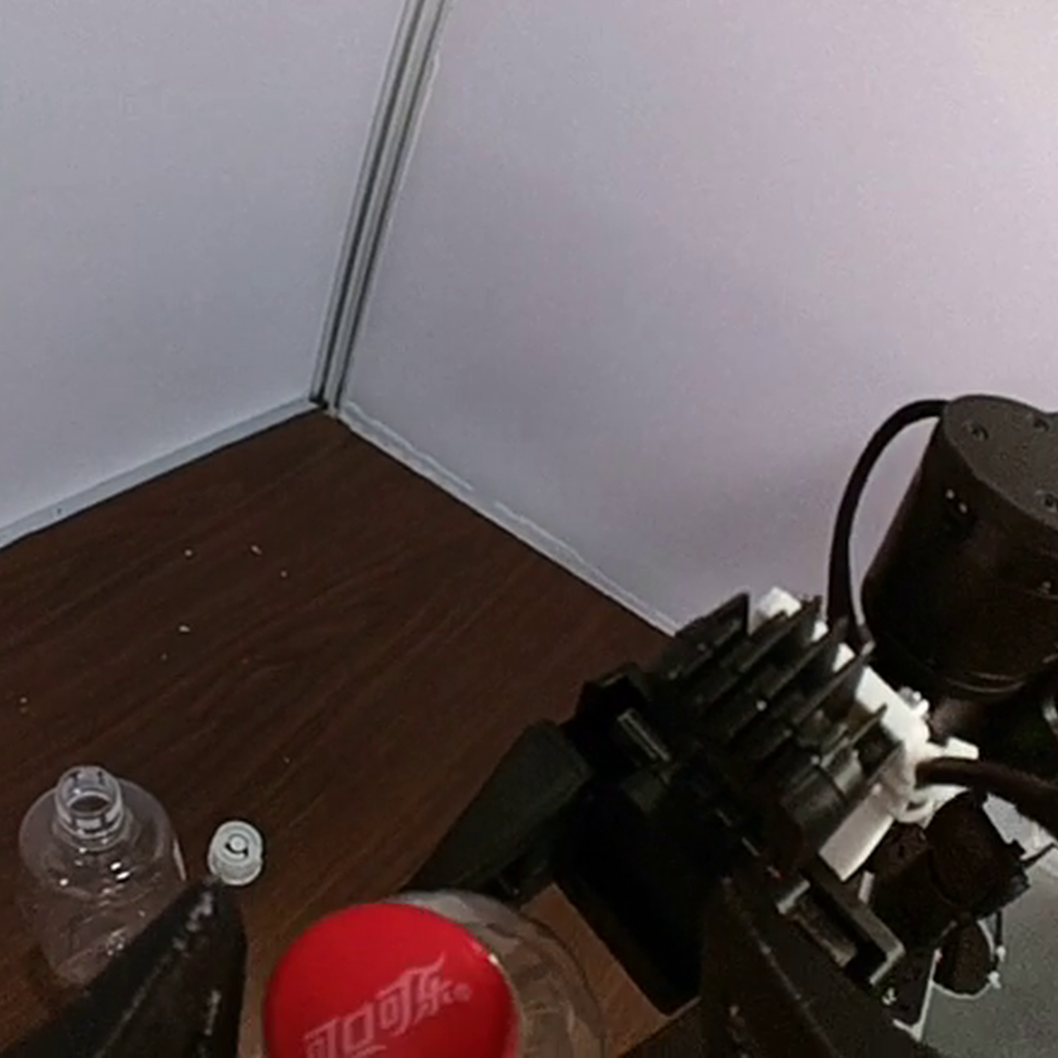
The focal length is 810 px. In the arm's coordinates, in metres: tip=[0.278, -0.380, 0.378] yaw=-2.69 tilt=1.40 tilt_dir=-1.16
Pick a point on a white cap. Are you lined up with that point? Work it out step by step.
White cap: pixel (237, 839)
Where the gripper would land if lowered straight down: (473, 924)
Gap right in the picture: about -0.049 m
Gap up in the picture: about 0.202 m
Picture right, in the arm's axes = (cos(yaw), sin(yaw)) = (cos(-2.69), sin(-2.69)) = (-0.900, -0.436)
Picture up, in the arm's axes = (-sin(yaw), cos(yaw)) = (0.436, -0.900)
Move = gap right * picture right + gap up * picture up = -0.049 * (-0.900, -0.436) + 0.202 * (0.436, -0.900) = (0.132, -0.160) m
Goal = tip + move = (0.278, -0.380) + (0.132, -0.160) = (0.410, -0.540) m
Distance to move = sqrt(0.132^2 + (-0.160)^2) = 0.207 m
Lined up (within 0.02 m)? 0.207 >= 0.02, so no
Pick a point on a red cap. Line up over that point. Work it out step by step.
Red cap: pixel (391, 979)
Where the gripper would land if lowered straight down: (473, 924)
Gap right in the picture: about -0.010 m
Gap up in the picture: about -0.010 m
Picture right, in the arm's axes = (cos(yaw), sin(yaw)) = (cos(-2.69), sin(-2.69)) = (-0.900, -0.436)
Picture up, in the arm's axes = (-sin(yaw), cos(yaw)) = (0.436, -0.900)
Move = gap right * picture right + gap up * picture up = -0.010 * (-0.900, -0.436) + (-0.010) * (0.436, -0.900) = (0.005, 0.013) m
Goal = tip + move = (0.278, -0.380) + (0.005, 0.013) = (0.283, -0.367) m
Distance to move = sqrt(0.005^2 + 0.013^2) = 0.014 m
Lined up to begin with (within 0.02 m)? 0.014 < 0.02, so yes
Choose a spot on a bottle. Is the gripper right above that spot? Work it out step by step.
Bottle: pixel (97, 839)
Where the gripper would land if lowered straight down: (473, 924)
Gap right in the picture: about -0.098 m
Gap up in the picture: about 0.113 m
Picture right, in the arm's axes = (cos(yaw), sin(yaw)) = (cos(-2.69), sin(-2.69)) = (-0.900, -0.436)
Picture up, in the arm's axes = (-sin(yaw), cos(yaw)) = (0.436, -0.900)
Move = gap right * picture right + gap up * picture up = -0.098 * (-0.900, -0.436) + 0.113 * (0.436, -0.900) = (0.137, -0.059) m
Goal = tip + move = (0.278, -0.380) + (0.137, -0.059) = (0.415, -0.439) m
Distance to move = sqrt(0.137^2 + (-0.059)^2) = 0.149 m
Lined up (within 0.02 m)? 0.149 >= 0.02, so no
